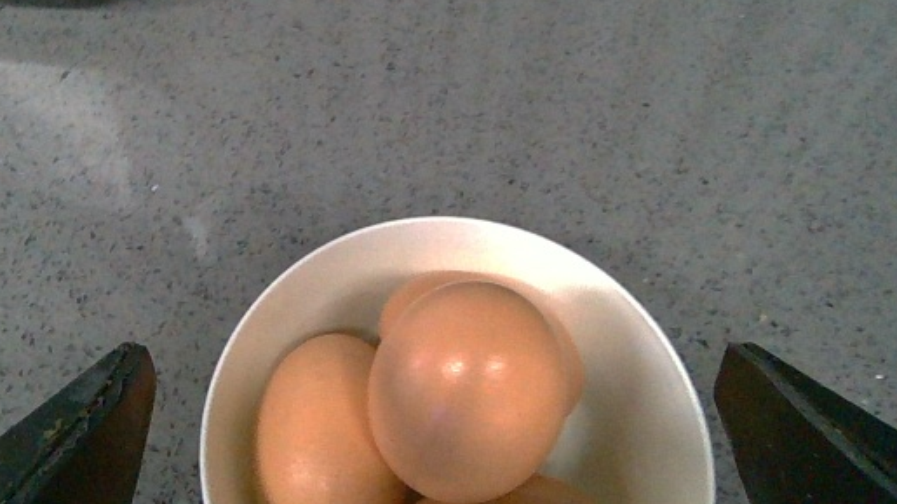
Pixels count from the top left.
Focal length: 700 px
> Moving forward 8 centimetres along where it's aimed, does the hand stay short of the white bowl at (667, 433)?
No.
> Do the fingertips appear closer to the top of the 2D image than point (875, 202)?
No.
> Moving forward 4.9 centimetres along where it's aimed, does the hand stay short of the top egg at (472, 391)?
No.
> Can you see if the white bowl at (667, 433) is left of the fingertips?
No.
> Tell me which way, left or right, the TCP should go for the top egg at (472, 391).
Right.
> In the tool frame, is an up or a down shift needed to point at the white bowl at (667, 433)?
Down.
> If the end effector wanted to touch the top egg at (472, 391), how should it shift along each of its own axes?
Right 1.3 centimetres; down 2.7 centimetres; forward 2.1 centimetres.
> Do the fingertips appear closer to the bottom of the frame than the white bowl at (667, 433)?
No.
